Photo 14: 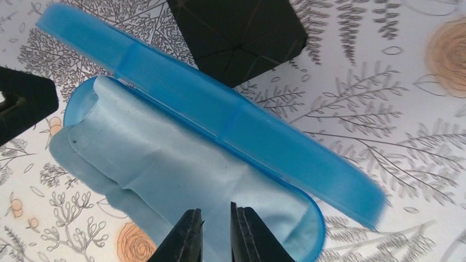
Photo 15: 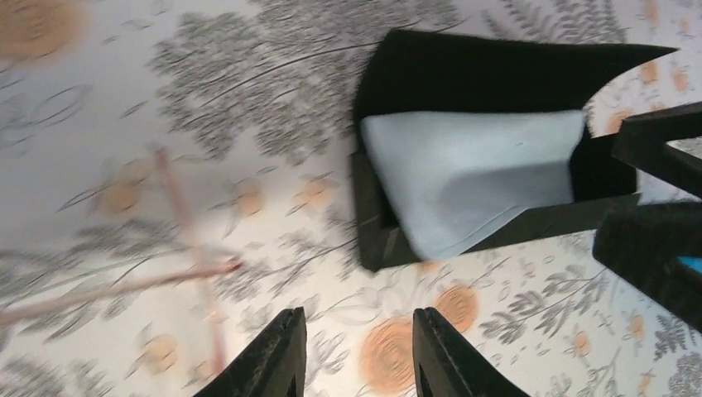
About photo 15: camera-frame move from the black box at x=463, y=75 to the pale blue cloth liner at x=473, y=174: 0.5 inches right, 1.6 inches down and 1.1 inches forward
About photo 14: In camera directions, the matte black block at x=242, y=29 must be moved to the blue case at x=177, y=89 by 0.9 inches left, 1.3 inches down and 1.4 inches back.
